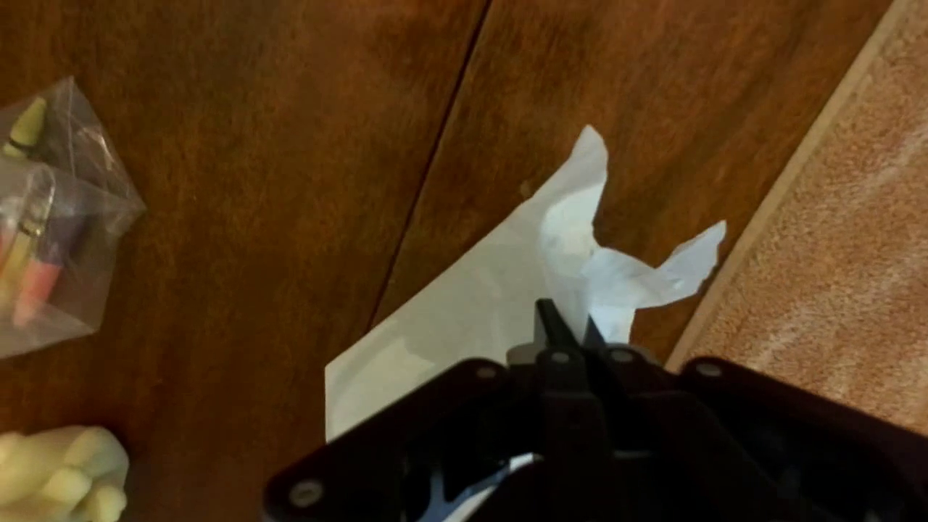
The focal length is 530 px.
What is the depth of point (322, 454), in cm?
9.5
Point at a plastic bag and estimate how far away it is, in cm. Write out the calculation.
Location: (83, 275)
Edge pixels: (72, 77), (72, 338)
Size in pixels = 338 - 77 = 261 px
Real size ≈ 10.4 cm
Distance = focal length · real size / size in pixels = 530 · 10.4 / 261 = 21.1 cm
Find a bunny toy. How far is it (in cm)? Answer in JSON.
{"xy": [62, 471], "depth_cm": 21.8}
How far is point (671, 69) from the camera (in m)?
0.211
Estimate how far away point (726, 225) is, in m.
0.237
